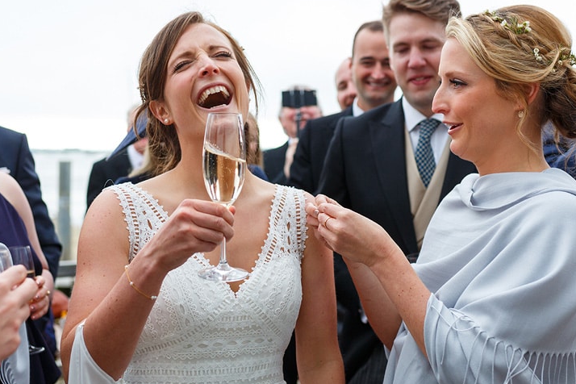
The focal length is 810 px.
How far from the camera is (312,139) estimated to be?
5298 millimetres

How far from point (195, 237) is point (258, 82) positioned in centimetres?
120

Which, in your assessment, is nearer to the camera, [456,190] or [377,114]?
[456,190]

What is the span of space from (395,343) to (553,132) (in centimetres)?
96

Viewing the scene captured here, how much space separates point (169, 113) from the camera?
3.00 meters

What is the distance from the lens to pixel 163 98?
9.79 ft

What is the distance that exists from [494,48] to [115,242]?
1417mm

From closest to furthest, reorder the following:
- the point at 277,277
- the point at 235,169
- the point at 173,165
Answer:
1. the point at 235,169
2. the point at 277,277
3. the point at 173,165

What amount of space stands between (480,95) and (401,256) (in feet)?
2.00

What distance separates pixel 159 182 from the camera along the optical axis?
2891 mm

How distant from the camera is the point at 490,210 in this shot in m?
2.77

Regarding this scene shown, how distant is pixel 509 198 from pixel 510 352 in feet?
1.74

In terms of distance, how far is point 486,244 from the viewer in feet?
8.73

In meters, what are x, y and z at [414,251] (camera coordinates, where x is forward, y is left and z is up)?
(4.03, -0.62, -0.29)

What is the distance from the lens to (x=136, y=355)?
2677 millimetres

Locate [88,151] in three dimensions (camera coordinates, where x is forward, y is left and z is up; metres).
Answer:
(10.39, 2.56, 0.52)

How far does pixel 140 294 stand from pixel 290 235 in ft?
2.31

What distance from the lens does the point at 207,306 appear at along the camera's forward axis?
2617 mm

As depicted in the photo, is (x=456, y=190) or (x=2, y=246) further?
(x=456, y=190)

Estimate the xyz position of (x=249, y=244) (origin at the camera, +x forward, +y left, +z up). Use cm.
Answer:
(278, 13, -18)

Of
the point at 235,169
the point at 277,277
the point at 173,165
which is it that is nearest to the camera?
the point at 235,169

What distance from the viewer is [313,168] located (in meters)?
5.21

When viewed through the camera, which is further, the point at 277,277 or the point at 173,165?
the point at 173,165
